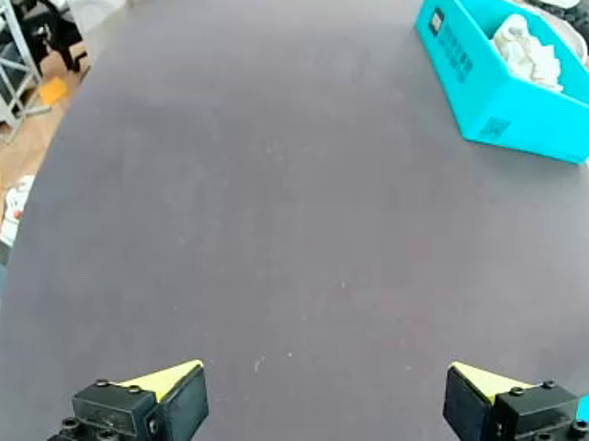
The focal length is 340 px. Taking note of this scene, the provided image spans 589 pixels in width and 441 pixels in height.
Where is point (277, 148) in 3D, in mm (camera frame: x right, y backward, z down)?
(-22, -423, -92)

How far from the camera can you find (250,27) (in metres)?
0.57

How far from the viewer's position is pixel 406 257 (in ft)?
1.19

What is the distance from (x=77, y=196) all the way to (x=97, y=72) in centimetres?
27.9

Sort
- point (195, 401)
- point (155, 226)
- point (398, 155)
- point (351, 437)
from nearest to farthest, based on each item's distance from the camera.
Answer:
point (195, 401)
point (351, 437)
point (155, 226)
point (398, 155)

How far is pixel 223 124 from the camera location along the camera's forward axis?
0.44 metres

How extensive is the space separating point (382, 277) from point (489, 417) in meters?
0.29

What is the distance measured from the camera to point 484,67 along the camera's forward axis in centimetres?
39.0

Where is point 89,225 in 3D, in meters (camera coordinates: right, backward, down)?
(-0.251, -0.356, 0.001)

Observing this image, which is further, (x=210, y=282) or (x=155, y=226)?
(x=155, y=226)

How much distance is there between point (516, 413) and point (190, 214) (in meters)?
0.36

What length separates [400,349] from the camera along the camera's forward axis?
312 mm

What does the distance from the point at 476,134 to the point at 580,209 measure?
24.3 centimetres

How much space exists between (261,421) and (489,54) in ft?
1.75

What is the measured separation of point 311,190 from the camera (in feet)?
1.30

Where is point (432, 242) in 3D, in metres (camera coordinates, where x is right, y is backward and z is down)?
(0.162, -0.373, 0.025)

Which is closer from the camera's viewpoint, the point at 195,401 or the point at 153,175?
the point at 195,401

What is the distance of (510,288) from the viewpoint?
35.0 centimetres

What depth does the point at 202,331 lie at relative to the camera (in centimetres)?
31.0

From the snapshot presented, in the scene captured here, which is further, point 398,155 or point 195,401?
point 398,155

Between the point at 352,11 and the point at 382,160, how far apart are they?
43.5 cm

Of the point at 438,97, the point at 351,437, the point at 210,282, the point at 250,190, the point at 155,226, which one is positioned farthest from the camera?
the point at 438,97

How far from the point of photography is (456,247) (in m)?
0.37
